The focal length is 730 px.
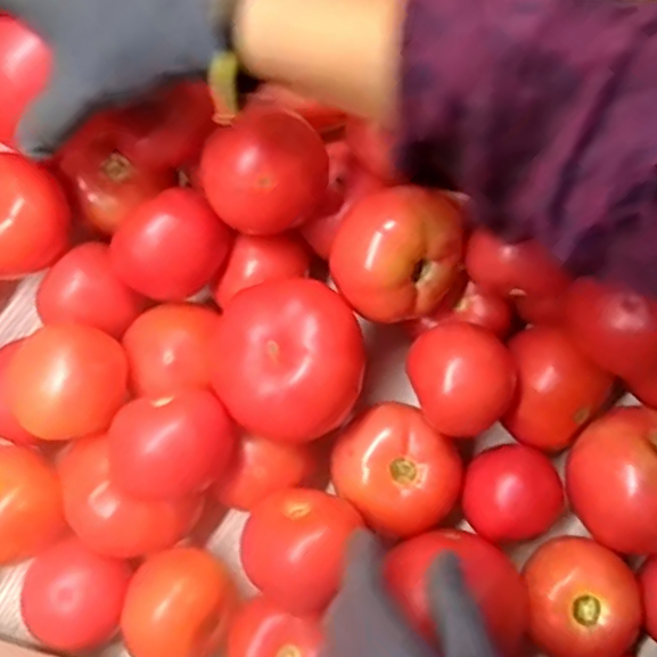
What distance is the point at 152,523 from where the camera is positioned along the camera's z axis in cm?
43.2

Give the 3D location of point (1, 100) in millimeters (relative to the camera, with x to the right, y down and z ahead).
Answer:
(-173, -121, 386)

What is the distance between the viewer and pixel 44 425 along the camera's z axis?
417 millimetres

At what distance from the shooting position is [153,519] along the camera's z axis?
16.99 inches

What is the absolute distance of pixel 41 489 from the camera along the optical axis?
44.8 centimetres

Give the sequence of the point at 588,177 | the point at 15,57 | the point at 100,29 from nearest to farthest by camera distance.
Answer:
the point at 588,177
the point at 100,29
the point at 15,57

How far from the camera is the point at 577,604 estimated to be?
426 millimetres

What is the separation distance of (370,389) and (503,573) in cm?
14.1

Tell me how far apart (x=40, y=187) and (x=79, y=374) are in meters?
0.122

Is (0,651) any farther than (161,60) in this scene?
Yes

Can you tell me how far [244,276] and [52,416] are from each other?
138mm

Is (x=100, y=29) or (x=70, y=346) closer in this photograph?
(x=100, y=29)

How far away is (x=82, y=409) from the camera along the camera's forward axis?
1.354ft

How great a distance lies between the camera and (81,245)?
47.4 cm

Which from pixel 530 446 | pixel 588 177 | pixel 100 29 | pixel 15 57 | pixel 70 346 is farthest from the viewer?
pixel 530 446

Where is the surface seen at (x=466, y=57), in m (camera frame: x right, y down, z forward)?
(0.056, -0.110, 0.292)

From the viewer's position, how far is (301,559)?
0.399m

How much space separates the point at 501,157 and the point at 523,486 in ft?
0.693

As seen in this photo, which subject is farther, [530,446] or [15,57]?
[530,446]

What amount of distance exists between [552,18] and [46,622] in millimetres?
414

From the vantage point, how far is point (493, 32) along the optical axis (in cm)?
28.9

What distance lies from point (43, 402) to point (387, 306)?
7.84 inches

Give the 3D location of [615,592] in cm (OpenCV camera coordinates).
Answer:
(16.7, 15.3, 42.9)
